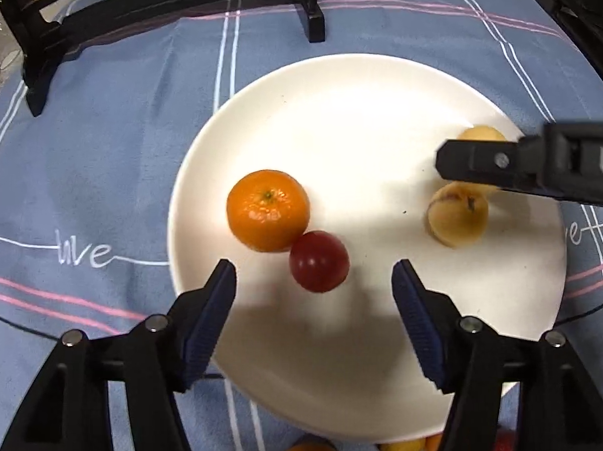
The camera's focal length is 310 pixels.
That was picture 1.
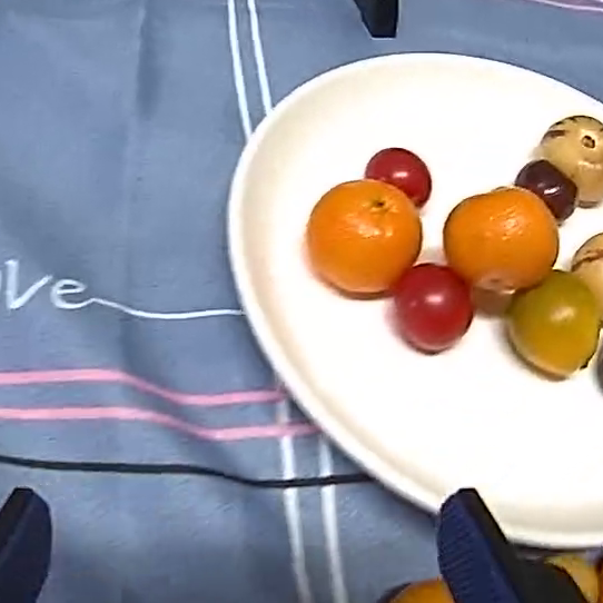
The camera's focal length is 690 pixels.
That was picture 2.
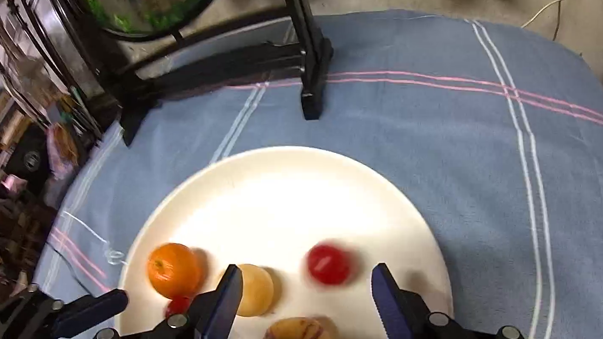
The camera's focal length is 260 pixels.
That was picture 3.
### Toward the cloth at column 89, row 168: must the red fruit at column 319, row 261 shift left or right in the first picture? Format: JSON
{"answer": "left"}

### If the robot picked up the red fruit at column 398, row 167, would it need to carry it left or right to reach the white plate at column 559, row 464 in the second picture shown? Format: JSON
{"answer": "right"}

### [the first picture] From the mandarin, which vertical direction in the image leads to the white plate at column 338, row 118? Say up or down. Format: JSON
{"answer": "up"}

